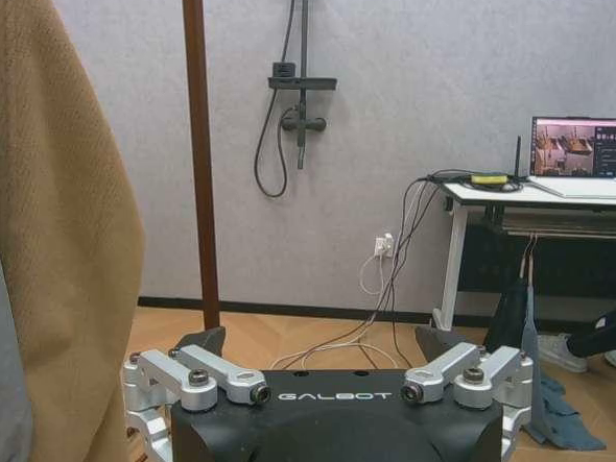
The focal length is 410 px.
Camera-to-pixel (174, 131) range? Tell me briefly.
Looks like 1.87 metres.

Which one's further back, pixel (593, 125) or pixel (338, 305)? Answer in a sentence.
My answer is pixel (338, 305).

Is distance camera to pixel (255, 161) smaller than 0.9 metres? Write 1 for yes and 0 for no.
0

Range to pixel (425, 41)? Tell me briefly.
Depth: 1.69 metres.

Guess how far pixel (211, 135) is from the lens. Tell me briefly.
Maybe 1.86 metres.

What's the depth to pixel (569, 107)? Tell me briefly.
Around 1.71 metres.

How far apart are pixel (255, 161) and pixel (593, 125) in real space, point to point? Tell me briefly.
Approximately 1.36 metres.

Pixel (425, 41) from pixel (174, 131), distance? Tell me briefly.
Straight line: 1.14 metres.

